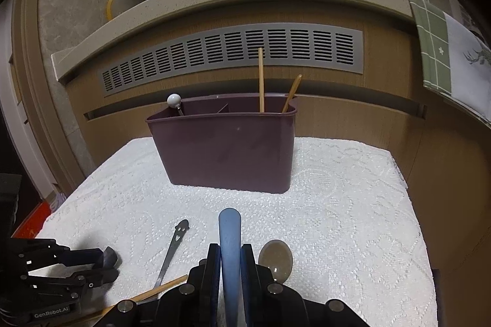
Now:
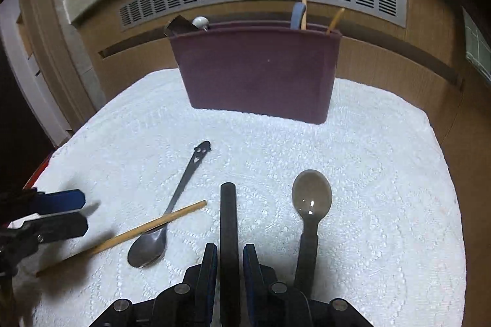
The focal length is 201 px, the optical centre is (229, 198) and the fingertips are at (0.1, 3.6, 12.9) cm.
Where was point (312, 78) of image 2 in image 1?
[273, 154]
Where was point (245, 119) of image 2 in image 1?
[217, 195]
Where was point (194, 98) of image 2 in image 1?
[172, 176]
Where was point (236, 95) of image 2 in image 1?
[208, 172]
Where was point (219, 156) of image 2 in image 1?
[196, 234]
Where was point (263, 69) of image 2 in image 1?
[230, 148]
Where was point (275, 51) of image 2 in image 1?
[240, 132]
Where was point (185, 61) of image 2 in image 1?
[161, 143]
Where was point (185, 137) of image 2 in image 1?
[166, 215]
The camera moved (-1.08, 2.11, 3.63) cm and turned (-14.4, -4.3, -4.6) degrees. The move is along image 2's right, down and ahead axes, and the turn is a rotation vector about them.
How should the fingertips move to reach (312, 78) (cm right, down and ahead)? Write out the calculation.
In image 1: (273, 154)
Lens distortion: too large to triangulate
Depth by eye ≈ 15.7 cm
Right of the camera ≈ 8.0 cm
Down from the camera ≈ -11.6 cm
Offset = (right, down, depth) − fingertips = (8.0, -11.6, 15.7) − (0.1, 3.6, 12.9) = (7.9, -15.2, 2.8) cm
Between the fingers? no
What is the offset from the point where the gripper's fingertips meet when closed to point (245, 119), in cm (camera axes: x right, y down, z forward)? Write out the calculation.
In image 1: (217, 195)
Lens distortion: too large to triangulate
Depth by eye ≈ 21.7 cm
Right of the camera ≈ 1.8 cm
Down from the camera ≈ -9.1 cm
Offset = (right, down, depth) − fingertips = (1.8, -9.1, 21.7) − (0.1, 3.6, 12.9) = (1.7, -12.7, 8.8) cm
Between the fingers? no
